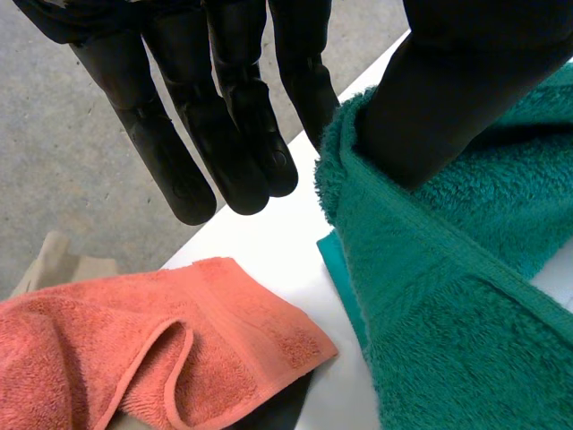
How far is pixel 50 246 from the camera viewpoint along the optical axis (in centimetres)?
40.9

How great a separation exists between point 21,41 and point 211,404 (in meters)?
0.543

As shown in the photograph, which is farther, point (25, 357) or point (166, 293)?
point (166, 293)

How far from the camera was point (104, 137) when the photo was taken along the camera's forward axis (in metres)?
0.549

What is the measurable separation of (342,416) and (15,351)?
0.213m

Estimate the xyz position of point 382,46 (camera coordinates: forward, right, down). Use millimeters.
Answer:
(762, 208, -375)

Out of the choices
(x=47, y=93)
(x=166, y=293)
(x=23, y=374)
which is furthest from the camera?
(x=47, y=93)

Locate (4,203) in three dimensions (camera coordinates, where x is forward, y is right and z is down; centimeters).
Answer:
(50.6, -41.1, -2.1)

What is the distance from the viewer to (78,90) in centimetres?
52.0

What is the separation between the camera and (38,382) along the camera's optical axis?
0.663ft

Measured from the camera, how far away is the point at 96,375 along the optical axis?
0.240m

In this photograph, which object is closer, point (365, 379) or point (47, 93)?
point (365, 379)

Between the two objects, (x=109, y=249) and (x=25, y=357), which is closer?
(x=25, y=357)

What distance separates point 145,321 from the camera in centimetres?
26.3

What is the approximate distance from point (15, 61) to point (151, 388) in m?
0.506

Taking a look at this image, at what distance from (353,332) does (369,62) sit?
65.2 centimetres

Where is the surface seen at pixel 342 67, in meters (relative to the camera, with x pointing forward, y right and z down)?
(0.723, 0.114, -0.311)

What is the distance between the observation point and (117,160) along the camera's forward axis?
567 mm

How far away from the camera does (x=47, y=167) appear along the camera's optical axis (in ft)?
1.711

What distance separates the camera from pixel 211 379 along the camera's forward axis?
0.799 feet

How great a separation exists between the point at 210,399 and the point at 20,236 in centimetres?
46.4

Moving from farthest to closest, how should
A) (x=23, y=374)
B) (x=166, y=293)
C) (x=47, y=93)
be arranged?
1. (x=47, y=93)
2. (x=166, y=293)
3. (x=23, y=374)
